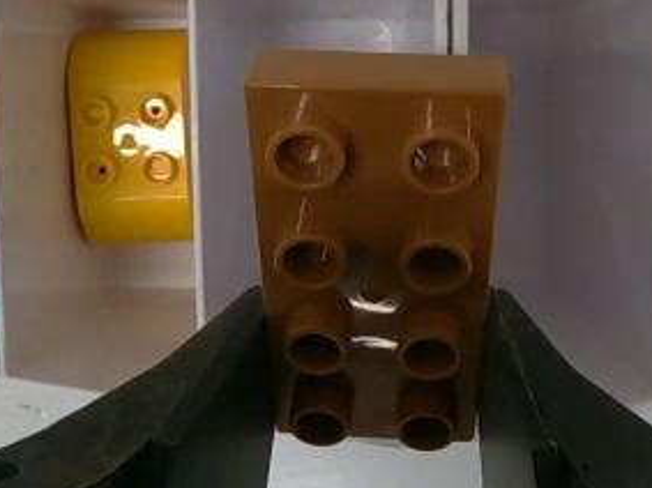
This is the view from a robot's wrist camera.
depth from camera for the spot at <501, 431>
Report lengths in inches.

3.9 inches

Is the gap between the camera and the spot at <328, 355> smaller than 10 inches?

yes

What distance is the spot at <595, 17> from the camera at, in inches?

9.0 inches

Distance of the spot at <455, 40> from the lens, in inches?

6.2 inches

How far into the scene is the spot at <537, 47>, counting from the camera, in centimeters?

28.2 centimeters

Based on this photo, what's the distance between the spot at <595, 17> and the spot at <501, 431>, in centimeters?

16.0 centimeters

